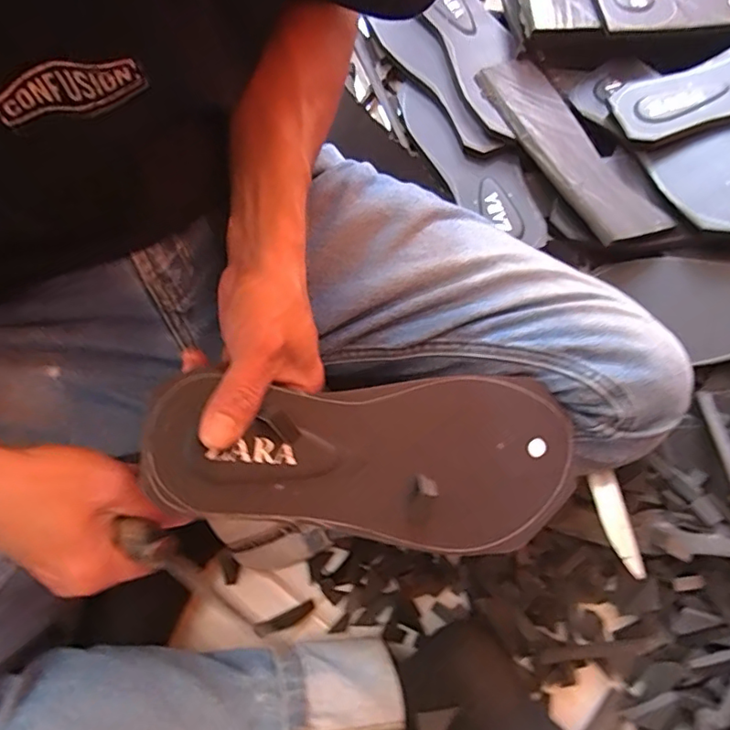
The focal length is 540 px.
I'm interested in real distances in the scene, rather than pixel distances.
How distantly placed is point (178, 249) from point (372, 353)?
0.485ft

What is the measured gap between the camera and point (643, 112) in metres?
0.49

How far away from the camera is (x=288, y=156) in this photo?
32.6 cm

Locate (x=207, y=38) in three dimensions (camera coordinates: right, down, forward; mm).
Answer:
(-100, -210, 348)

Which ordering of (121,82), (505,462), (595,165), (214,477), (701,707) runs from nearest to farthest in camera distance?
(121,82) < (214,477) < (505,462) < (701,707) < (595,165)

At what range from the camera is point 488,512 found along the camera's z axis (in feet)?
1.03

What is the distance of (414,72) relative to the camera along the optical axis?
22.71 inches

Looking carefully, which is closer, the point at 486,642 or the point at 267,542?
the point at 486,642

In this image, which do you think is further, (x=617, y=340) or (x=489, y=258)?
(x=489, y=258)

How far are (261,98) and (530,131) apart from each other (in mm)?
297

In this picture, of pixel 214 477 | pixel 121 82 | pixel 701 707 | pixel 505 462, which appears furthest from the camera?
pixel 701 707

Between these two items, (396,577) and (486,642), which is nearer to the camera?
(486,642)

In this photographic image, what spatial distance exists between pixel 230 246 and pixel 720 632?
449 millimetres

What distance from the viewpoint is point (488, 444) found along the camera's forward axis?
33.0 centimetres

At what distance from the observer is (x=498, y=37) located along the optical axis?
1.912 ft

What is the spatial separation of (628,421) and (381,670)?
0.24m

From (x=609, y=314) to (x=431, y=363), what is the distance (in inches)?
4.93

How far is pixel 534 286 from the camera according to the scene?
365mm

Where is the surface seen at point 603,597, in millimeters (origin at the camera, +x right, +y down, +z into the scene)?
(190, 185, 419)

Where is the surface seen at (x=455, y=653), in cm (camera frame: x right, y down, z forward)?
(6.3, 20.0, 37.3)

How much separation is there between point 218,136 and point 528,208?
0.30 m

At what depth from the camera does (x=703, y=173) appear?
17.86 inches

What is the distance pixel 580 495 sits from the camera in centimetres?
42.9
